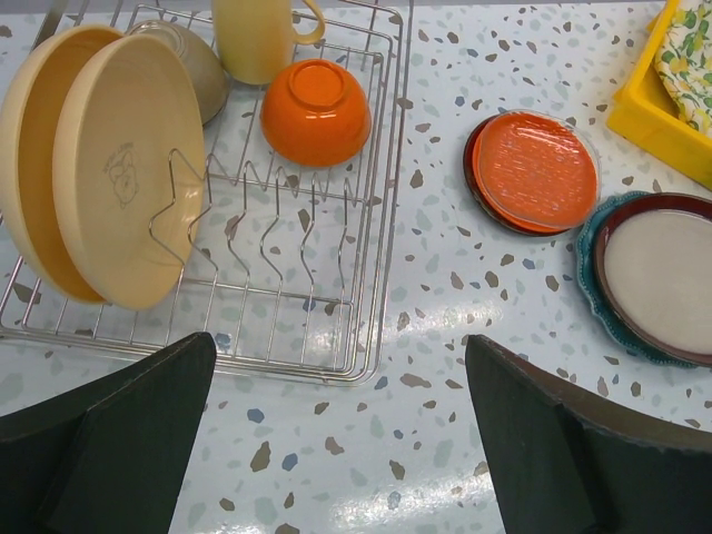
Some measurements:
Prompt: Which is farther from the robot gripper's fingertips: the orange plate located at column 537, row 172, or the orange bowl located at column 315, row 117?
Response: The orange plate.

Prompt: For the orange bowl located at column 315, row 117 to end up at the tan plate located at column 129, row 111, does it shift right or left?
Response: Left.

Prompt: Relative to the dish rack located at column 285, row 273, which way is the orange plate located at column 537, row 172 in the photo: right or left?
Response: Right.

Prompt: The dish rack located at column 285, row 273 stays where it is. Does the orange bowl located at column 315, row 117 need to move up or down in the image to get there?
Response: Down.

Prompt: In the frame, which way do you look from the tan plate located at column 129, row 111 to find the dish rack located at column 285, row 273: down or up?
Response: Down.

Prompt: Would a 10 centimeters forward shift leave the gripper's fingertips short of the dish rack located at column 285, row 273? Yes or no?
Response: Yes.

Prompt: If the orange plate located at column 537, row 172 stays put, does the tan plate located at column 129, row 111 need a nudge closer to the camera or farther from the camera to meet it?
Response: Farther.

